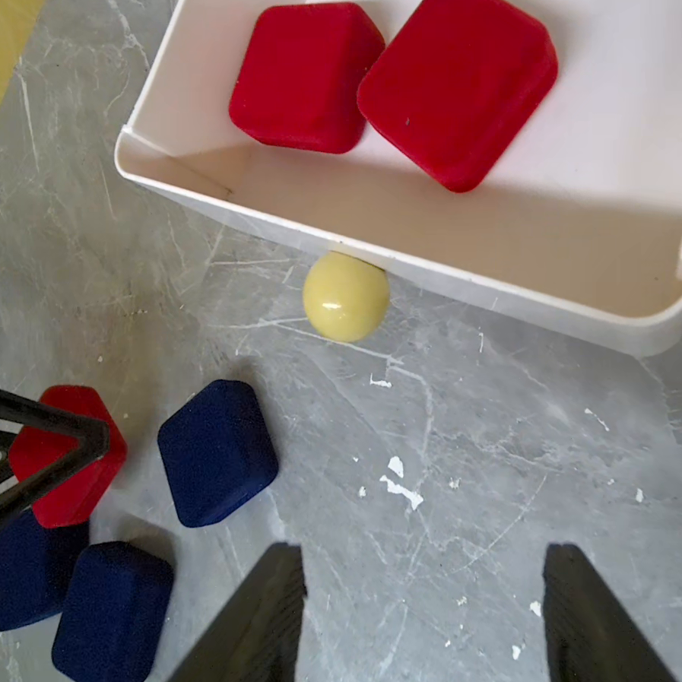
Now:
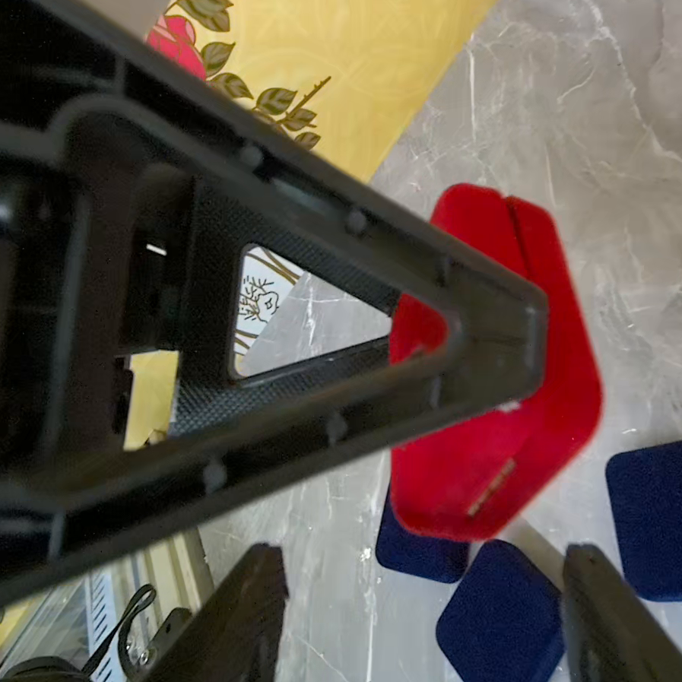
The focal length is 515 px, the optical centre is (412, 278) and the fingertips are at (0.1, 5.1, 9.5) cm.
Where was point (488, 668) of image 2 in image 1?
[93, 659]
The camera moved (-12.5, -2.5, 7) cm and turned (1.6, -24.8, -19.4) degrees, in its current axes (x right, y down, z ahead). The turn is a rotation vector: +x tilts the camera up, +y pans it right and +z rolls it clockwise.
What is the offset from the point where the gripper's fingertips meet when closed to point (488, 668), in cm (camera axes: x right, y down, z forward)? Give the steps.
Match in image 1: (93, 659)
Lens distortion: small
Without the rotation = (93, 659) rotated by (-1.6, 24.8, 19.4) degrees = (256, 536)
Shift in x = 256 - 488 = -232 px
Pixels from centre = 256 - 412 = -156 px
Depth = (focal length · move right - pixels from centre · move ahead) / shift = (515 · (-12.5) - (-156) · 7) / (-232) = (-6437.5 - (-1092)) / (-232) = -5345.5 / (-232) = 23.0 cm
Right of the camera ≈ 3.4 cm
Down from the camera ≈ 16.3 cm
From the fingertips = (right, down, depth) - fingertips = (3.4, 16.3, 23.0) - (0.1, 5.1, 9.5) = (3.3, 11.2, 13.5) cm
Between the fingers? no
